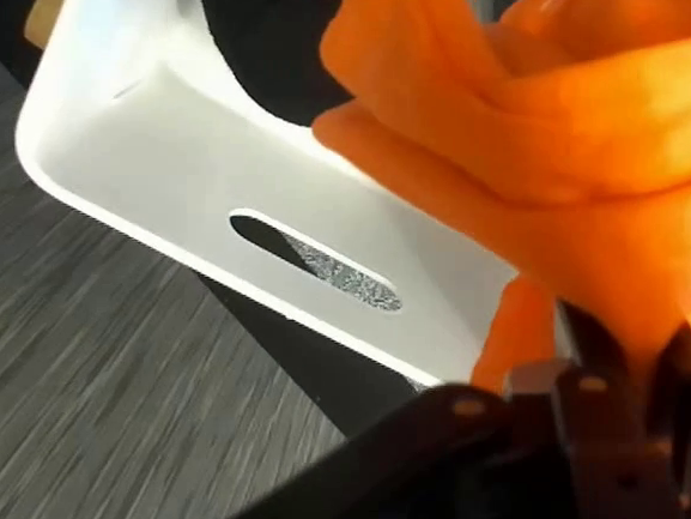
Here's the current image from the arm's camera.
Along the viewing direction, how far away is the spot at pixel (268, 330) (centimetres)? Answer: 112.9 centimeters
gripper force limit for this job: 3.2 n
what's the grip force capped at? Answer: 3.2 n
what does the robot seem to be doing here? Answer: moving a cloth into or out of a bin
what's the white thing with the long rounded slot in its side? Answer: it's a plastic bin or tray, and the slot looks like a handle hole.
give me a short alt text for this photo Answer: gripper with bright orange fabric over a white bin
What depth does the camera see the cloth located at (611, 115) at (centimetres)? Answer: 14.0 centimeters
